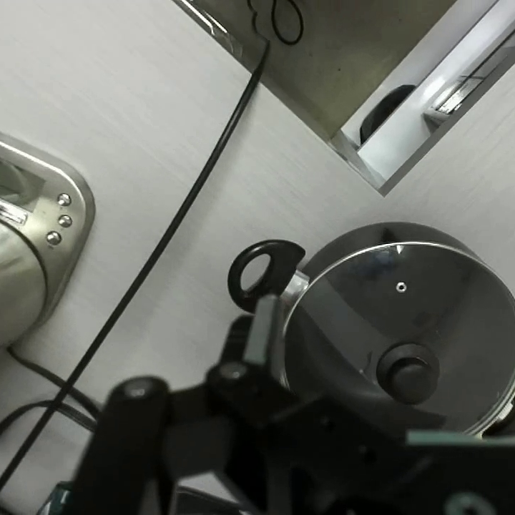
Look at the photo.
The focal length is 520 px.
Prompt: How much is the width of the dark round knob? I need it in centimeters.
Response: 6 cm.

